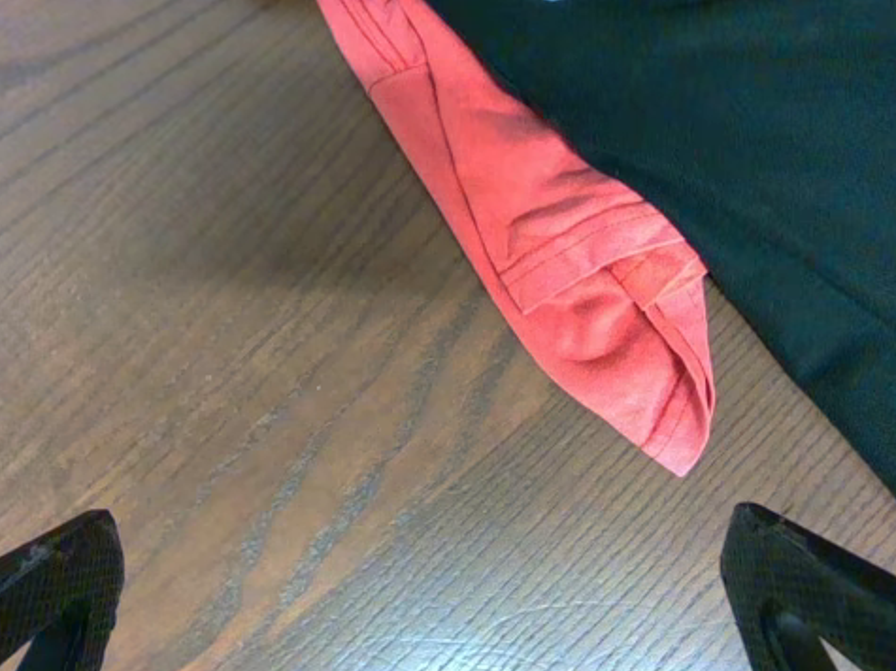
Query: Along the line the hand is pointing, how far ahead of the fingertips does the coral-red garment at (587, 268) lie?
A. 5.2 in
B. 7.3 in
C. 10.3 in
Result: A. 5.2 in
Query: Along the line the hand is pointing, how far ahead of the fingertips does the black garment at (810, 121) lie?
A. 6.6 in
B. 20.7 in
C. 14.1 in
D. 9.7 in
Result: A. 6.6 in
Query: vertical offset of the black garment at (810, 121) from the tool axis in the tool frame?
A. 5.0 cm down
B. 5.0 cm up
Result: B. 5.0 cm up
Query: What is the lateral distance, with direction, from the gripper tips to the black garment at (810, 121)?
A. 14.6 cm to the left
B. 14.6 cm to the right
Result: B. 14.6 cm to the right
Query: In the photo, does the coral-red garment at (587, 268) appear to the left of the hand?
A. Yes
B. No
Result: B. No
